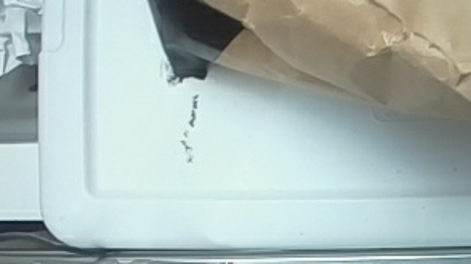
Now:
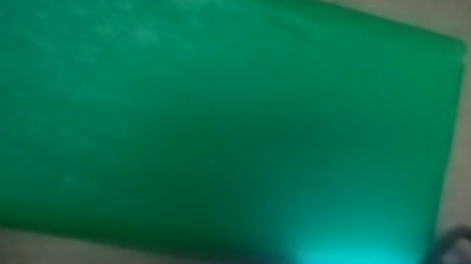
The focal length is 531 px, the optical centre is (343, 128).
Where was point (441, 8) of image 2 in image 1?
out of view
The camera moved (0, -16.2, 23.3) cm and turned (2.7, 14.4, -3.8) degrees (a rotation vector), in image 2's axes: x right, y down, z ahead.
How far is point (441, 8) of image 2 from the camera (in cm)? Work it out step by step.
Match in image 1: out of view, so can't triangulate
Depth ≈ 7.2 cm
